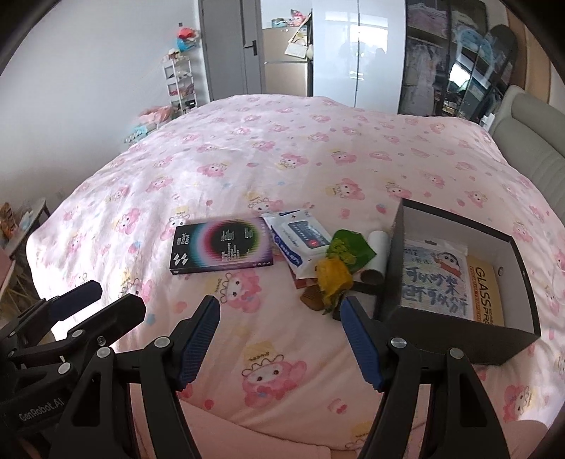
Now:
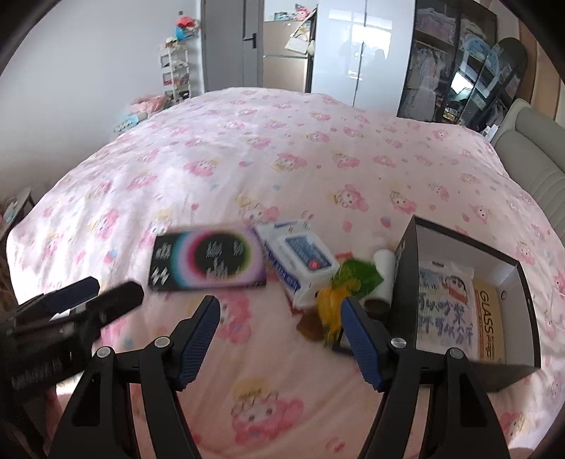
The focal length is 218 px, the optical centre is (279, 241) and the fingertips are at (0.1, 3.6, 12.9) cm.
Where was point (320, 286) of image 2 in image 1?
[318, 259]
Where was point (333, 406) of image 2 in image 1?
[334, 367]
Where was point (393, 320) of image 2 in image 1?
[387, 290]
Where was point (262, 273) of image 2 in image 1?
[269, 254]
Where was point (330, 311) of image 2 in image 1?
[326, 279]
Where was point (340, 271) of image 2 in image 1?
[335, 244]
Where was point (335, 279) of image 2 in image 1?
[330, 252]
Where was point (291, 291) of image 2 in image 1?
[294, 266]
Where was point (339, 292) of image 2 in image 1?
[334, 262]
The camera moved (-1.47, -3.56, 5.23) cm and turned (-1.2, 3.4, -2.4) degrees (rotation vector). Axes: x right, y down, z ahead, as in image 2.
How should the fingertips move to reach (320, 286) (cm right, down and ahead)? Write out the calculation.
In image 1: (318, 259)
Lens distortion: small
Corrected for the turn = (318, 259) rotated by (1.2, -3.4, 2.4) degrees = (304, 256)
Parallax in y = 256 - 286 = -30 px
Pixels from centre = 256 - 241 = 15 px
Depth = (focal length * move down - pixels from centre * move ahead) / parallax = (218 * (-3.56) - 15 * 5.23) / (-30) = (-776.08 - 78.45) / (-30) = -854.53 / (-30) = 28.5 cm
Right of the camera ≈ 5.5 cm
Down from the camera ≈ 6.0 cm
From the fingertips = (right, down, depth) - fingertips = (5.5, 6.0, 28.5) - (0.1, 3.6, 12.9) = (5.4, 2.4, 15.6) cm
Would the fingertips close on that exact spot? no
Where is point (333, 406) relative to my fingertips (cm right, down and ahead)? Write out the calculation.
In image 1: (334, 367)
Lens distortion: too large to triangulate
Depth ≈ 20.6 cm
Right of the camera ≈ 6.6 cm
Down from the camera ≈ 20.2 cm
From the fingertips = (right, down, depth) - fingertips = (6.6, 20.2, 20.6) - (0.1, 3.6, 12.9) = (6.5, 16.6, 7.7) cm
Would the fingertips close on that exact spot? no
